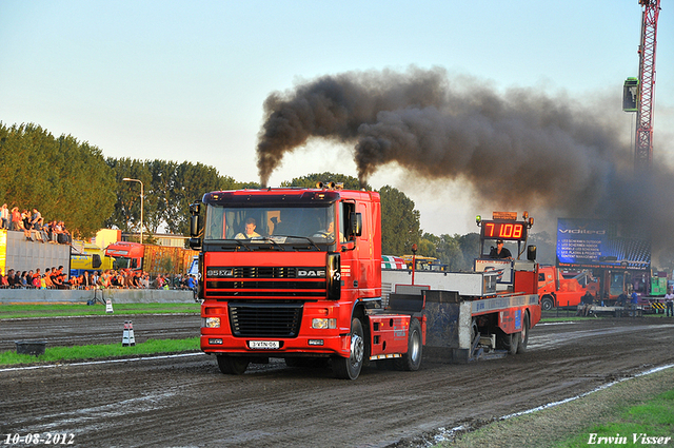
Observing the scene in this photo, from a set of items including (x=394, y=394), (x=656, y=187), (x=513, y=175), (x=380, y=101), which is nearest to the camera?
(x=394, y=394)

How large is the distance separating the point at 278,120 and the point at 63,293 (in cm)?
2086

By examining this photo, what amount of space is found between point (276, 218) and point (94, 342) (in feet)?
31.8

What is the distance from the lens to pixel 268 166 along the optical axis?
21469 millimetres

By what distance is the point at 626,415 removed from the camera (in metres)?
10.2

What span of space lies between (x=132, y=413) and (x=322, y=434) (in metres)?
2.57

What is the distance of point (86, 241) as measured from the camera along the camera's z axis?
72438 millimetres

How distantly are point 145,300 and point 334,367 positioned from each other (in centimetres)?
3248

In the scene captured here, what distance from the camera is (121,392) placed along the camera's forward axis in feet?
37.8

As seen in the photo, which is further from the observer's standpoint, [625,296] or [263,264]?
[625,296]

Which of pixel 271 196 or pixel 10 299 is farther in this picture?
pixel 10 299

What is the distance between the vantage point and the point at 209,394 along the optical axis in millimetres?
11531

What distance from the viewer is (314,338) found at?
1305cm

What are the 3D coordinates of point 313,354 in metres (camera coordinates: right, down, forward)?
(-0.40, 2.20, 13.24)

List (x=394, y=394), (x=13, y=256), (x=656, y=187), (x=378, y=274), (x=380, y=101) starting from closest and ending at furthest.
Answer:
(x=394, y=394) → (x=378, y=274) → (x=380, y=101) → (x=13, y=256) → (x=656, y=187)

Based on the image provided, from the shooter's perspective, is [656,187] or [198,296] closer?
[198,296]

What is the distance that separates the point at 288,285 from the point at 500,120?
18995 millimetres

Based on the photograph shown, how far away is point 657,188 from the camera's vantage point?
48.5 m

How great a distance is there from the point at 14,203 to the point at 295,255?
49.0 meters

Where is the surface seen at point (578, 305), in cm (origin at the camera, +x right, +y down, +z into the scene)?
(1599, 536, 5203)

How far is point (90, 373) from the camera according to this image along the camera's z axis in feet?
45.4

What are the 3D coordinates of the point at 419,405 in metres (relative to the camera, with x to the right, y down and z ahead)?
(1.16, 2.54, 11.03)

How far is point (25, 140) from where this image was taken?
2250 inches
